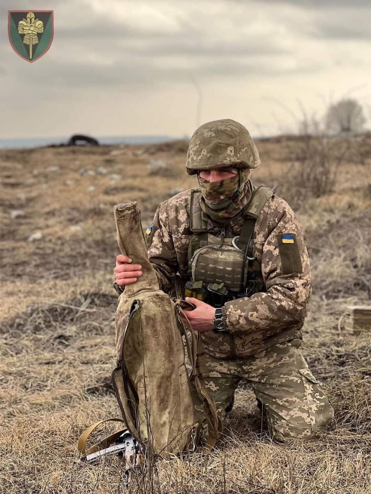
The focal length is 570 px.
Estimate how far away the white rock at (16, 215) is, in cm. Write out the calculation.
Edges: (9, 214), (24, 214)
Physical size ≈ 30.7 cm
Size in pixels = 24 - 9 = 15 px
Distance from the camera = focal length * physical size / size in pixels = 570 * 30.7 / 15 = 1166.6 cm
